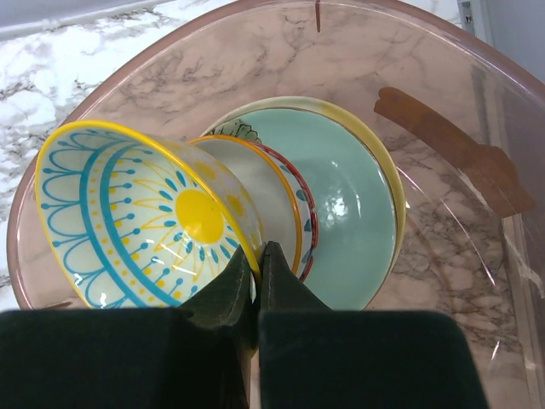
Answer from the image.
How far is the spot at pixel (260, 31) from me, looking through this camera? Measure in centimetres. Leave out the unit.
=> 38.7
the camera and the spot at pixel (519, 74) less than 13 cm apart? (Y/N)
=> N
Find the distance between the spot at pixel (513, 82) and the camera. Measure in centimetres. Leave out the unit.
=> 18.8
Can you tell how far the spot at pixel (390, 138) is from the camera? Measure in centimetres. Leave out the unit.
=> 34.8
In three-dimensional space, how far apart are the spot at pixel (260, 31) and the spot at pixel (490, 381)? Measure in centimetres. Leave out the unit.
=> 43.5
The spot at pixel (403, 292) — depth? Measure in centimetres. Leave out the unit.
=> 33.1
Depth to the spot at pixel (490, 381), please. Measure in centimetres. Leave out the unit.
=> 31.0
